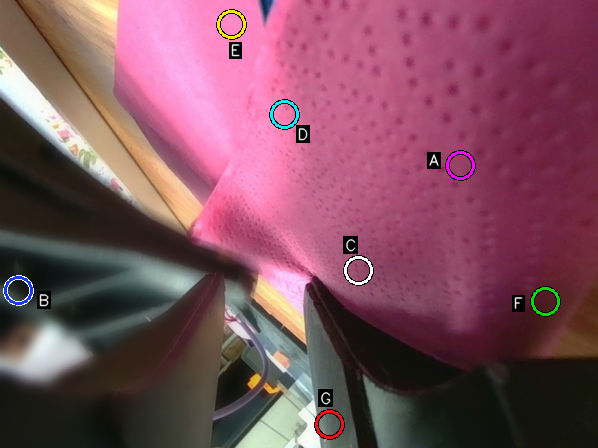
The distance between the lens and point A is 6 centimetres.
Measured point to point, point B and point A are 16 centimetres apart.
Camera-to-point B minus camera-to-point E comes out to 9 centimetres.
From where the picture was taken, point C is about 10 centimetres away.
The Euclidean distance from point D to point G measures 6 centimetres.
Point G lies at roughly 9 centimetres from the camera.
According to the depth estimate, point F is 7 centimetres from the camera.
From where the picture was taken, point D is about 8 centimetres away.
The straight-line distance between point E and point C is 6 centimetres.
